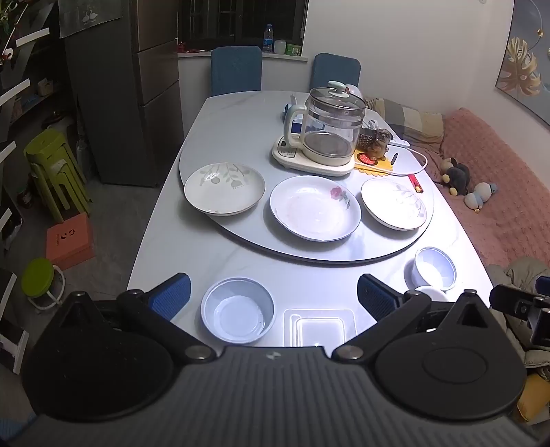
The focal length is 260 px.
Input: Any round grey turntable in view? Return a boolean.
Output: true
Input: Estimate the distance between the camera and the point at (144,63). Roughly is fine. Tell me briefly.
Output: Roughly 1.2 m from the viewpoint.
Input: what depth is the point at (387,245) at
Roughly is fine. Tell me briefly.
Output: Estimated at 0.5 m.
